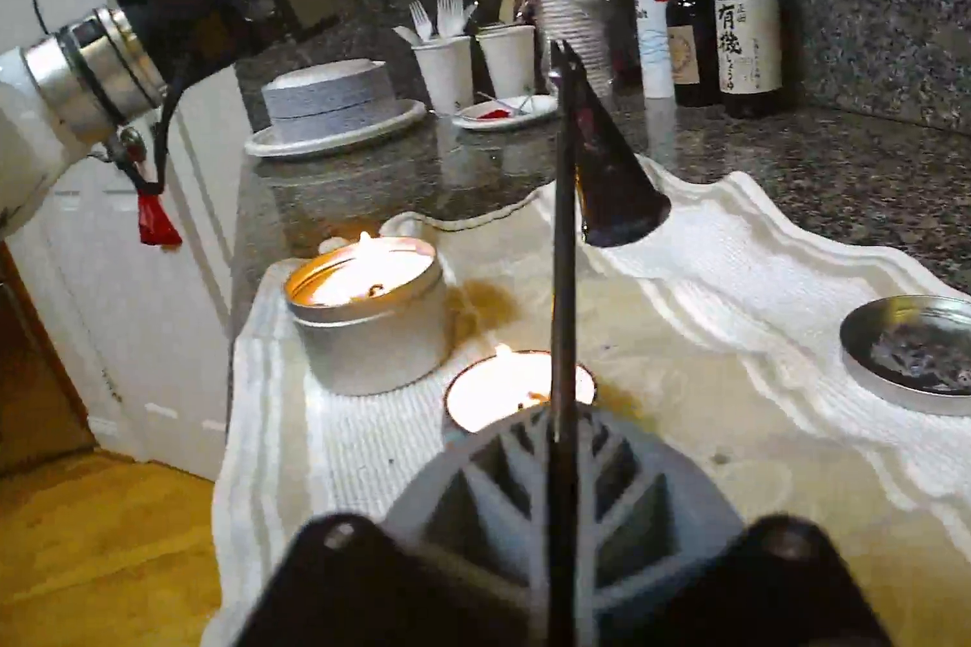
[request] For this image, determine the depth of the silver tin candle at pixel column 366, row 320. (Unit: cm) Answer in a sentence.
[reply] Seen from the camera, the silver tin candle at pixel column 366, row 320 lies at a depth of 28.9 centimetres.
[request] Any idea how wide the silver tin candle at pixel column 366, row 320 is? (Unit: cm) Answer in a sentence.
[reply] Width-wise, the silver tin candle at pixel column 366, row 320 comes in at 7.6 centimetres.
